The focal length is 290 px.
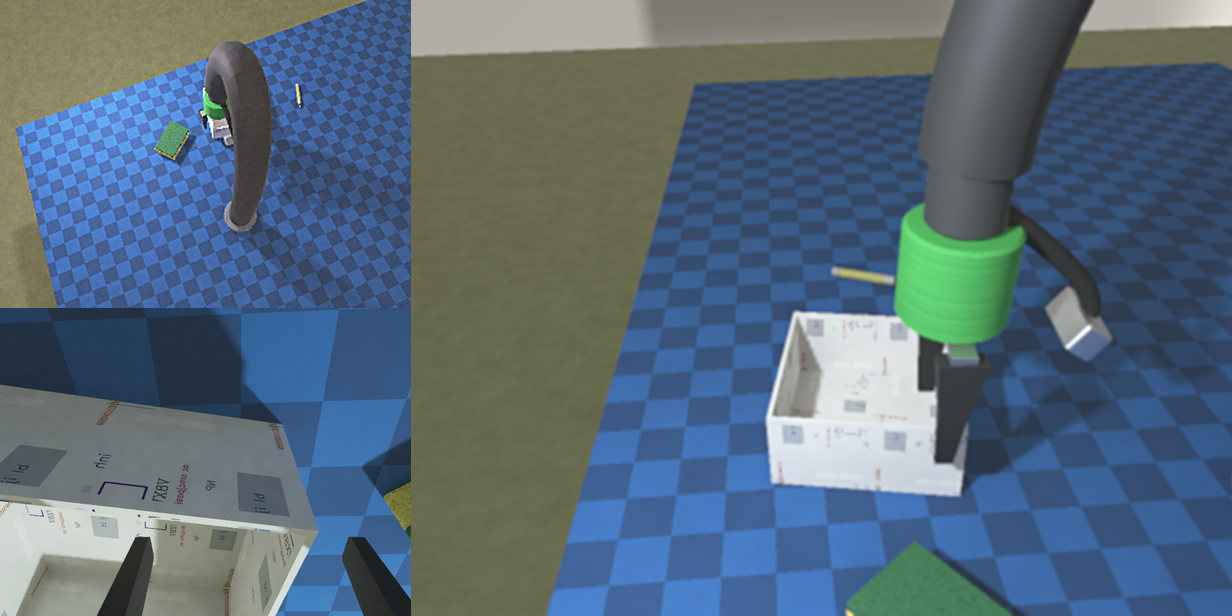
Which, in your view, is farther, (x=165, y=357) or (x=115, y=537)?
(x=115, y=537)

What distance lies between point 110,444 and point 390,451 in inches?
5.24

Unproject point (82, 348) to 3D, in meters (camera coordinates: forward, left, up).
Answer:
(0.122, 0.051, 0.047)

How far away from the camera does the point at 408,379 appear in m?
0.120

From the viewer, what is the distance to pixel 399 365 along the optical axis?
11.7 cm

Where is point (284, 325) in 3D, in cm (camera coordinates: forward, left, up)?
(11.1, -3.1, 5.4)

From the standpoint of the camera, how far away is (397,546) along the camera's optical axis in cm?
18.3

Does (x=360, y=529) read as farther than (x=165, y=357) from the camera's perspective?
Yes

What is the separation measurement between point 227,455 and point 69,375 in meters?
0.079

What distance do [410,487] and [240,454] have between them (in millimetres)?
103

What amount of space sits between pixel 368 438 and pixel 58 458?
135 millimetres

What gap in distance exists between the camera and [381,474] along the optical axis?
0.494 feet

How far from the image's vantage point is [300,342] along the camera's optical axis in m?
0.115

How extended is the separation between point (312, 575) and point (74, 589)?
16.8 cm

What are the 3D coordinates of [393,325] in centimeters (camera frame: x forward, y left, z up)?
(10.9, -7.3, 5.4)

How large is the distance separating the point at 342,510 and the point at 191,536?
0.094m

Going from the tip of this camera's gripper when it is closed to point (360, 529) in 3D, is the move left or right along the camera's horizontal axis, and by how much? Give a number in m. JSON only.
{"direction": "right", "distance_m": 0.081}

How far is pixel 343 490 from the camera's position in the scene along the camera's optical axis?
158 mm

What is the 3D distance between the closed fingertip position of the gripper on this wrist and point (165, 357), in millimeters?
83

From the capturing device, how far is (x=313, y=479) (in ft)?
0.508

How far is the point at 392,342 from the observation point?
0.112m

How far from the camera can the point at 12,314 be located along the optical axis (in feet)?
0.380

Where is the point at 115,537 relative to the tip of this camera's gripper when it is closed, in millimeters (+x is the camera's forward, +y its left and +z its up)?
(83, 73, -18)
